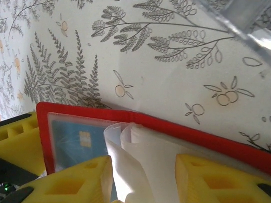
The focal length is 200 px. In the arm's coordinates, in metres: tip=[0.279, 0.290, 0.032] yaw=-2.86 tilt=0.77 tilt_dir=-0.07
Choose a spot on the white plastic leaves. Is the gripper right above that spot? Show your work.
White plastic leaves: at (130, 144)
Spot straight below the gripper: (161, 152)
Gap right in the image ≈ -0.019 m
Gap up in the image ≈ 0.000 m
Image right, in the arm's axes = (cos(yaw), sin(yaw)) = (cos(-2.86), sin(-2.86)) = (-0.961, -0.278)
Image up, in the arm's axes = (-sin(yaw), cos(yaw)) = (0.278, -0.961)
Move = gap right × image right + gap up × image up = -0.019 × (-0.961, -0.278) + 0.000 × (0.278, -0.961) = (0.018, 0.005) m
Goal = tip + move = (0.279, 0.290) + (0.018, 0.005) = (0.297, 0.295) m
Distance to move = √(0.018² + 0.005²) = 0.019 m
Lined up (within 0.02 m)? 0.019 < 0.02, so yes
